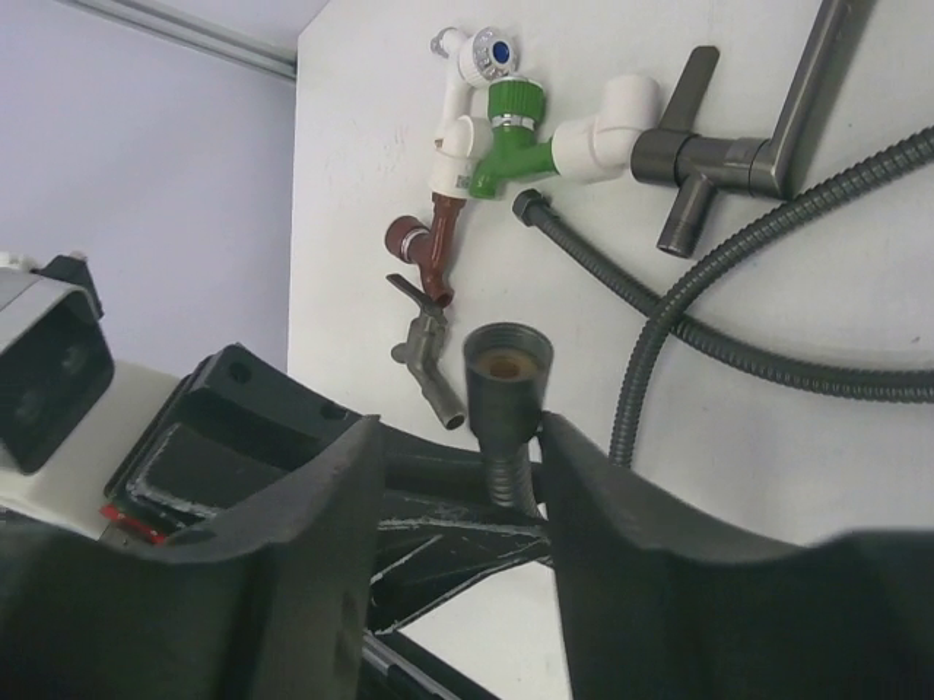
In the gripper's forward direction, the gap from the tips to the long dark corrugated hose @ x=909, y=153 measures 128 millimeters.
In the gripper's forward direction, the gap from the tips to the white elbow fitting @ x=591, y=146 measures 222 millimeters.
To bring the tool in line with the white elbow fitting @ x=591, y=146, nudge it right.
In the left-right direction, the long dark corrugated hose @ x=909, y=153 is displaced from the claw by 180 millimeters to the right.
